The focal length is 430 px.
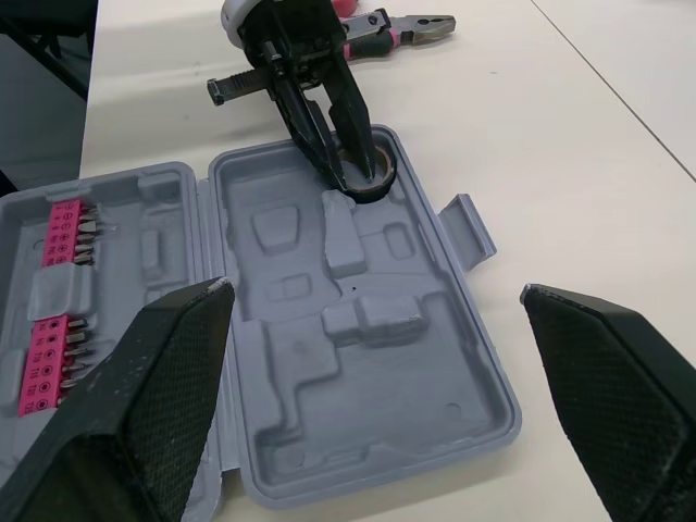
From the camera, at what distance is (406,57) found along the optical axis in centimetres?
33.5

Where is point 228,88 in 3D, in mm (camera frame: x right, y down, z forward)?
(-71, -101, 245)

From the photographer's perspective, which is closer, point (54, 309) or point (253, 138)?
point (54, 309)

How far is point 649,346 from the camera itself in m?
0.066

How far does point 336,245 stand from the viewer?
0.229m

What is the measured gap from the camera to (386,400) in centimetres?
19.3

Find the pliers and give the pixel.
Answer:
(392,28)

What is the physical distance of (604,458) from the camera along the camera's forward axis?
0.073 m

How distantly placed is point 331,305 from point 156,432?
156 mm

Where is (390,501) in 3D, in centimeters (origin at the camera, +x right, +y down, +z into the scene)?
(1.7, 10.0, 17.8)

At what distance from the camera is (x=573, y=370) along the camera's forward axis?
0.267ft

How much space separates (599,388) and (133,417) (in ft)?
0.244

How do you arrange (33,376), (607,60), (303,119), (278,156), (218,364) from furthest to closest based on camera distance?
1. (607,60)
2. (278,156)
3. (303,119)
4. (33,376)
5. (218,364)

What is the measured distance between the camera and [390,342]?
0.674 feet

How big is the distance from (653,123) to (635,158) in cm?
4.1

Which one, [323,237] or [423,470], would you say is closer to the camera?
[423,470]

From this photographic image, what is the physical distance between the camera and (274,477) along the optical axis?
175mm

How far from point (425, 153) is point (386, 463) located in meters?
0.190
